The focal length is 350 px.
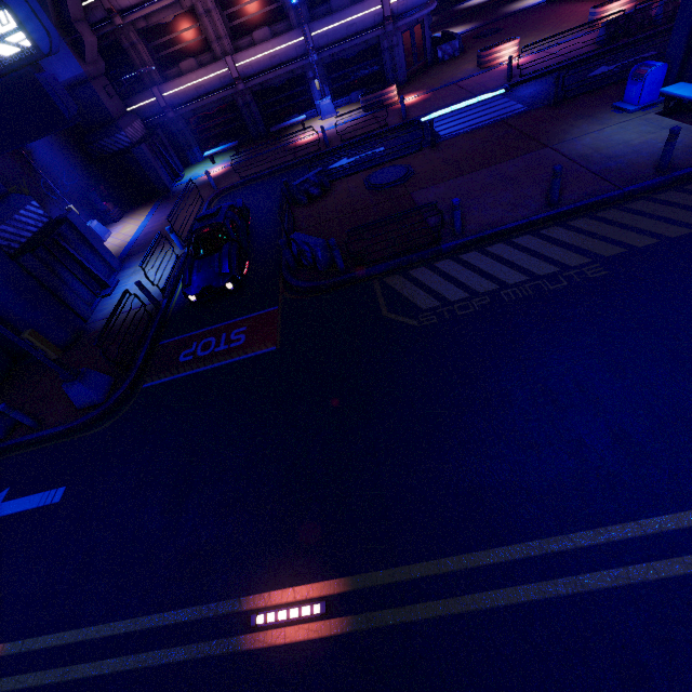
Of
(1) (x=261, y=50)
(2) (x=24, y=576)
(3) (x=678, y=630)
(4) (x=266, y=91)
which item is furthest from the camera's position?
(4) (x=266, y=91)

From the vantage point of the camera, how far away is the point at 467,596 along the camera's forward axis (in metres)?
4.80

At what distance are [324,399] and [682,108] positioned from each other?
14.9 m

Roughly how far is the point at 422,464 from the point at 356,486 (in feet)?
4.11

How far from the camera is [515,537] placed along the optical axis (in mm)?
5090

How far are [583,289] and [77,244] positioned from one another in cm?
1762

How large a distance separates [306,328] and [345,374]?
2.20 metres

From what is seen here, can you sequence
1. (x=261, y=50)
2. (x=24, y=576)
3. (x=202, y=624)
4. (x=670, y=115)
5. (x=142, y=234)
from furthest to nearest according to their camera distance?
1. (x=261, y=50)
2. (x=142, y=234)
3. (x=670, y=115)
4. (x=24, y=576)
5. (x=202, y=624)

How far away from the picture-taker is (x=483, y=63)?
66.9ft

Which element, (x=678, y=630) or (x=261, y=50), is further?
(x=261, y=50)

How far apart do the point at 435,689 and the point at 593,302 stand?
7429 millimetres

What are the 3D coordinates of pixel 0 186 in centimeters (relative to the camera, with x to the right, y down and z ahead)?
(-1233, -569, 1235)

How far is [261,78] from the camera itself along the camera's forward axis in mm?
22078

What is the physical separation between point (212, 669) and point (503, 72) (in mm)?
26480

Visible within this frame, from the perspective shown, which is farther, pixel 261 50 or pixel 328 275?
pixel 261 50

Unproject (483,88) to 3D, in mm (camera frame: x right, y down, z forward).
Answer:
(7296, -13649, 18312)

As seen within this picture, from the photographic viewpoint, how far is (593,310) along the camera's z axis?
733cm

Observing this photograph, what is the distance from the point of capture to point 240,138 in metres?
24.9

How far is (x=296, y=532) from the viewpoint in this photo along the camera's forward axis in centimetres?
602

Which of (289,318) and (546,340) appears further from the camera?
(289,318)

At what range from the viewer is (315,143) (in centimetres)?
2031

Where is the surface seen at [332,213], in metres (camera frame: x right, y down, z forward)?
(-0.53, -5.16, 13.49)

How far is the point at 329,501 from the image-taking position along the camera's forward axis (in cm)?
623
